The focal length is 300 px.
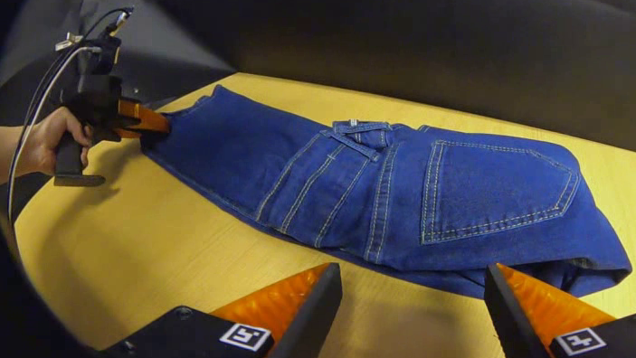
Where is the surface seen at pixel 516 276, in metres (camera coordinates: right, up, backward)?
(0.093, -0.060, -0.113)

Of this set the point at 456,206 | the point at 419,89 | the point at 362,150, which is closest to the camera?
the point at 456,206

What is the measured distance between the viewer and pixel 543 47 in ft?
0.808

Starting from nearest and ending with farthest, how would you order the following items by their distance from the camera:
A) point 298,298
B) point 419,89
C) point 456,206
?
1. point 298,298
2. point 456,206
3. point 419,89

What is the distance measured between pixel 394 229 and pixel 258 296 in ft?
0.436

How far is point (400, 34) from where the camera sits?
1.176ft

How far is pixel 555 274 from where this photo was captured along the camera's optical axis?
160 millimetres

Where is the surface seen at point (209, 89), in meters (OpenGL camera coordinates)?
(-0.262, 0.213, -0.606)

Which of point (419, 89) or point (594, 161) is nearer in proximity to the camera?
point (594, 161)

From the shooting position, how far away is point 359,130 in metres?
0.311

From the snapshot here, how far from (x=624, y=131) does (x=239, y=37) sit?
76.2 centimetres

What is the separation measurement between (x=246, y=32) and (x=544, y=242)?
2.054ft

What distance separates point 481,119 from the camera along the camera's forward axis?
39.9cm

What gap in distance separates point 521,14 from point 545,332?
0.372 meters

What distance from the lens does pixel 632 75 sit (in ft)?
0.586

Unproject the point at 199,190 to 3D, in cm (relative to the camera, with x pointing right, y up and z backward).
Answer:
(-14.8, -1.9, -33.7)

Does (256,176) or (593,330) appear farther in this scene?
(256,176)

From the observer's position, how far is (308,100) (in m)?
0.504

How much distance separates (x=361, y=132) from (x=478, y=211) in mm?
163

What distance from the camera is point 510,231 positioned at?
173 mm

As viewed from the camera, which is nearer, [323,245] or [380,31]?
[323,245]

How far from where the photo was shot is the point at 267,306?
11.4 centimetres

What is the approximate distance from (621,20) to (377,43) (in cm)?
35.9
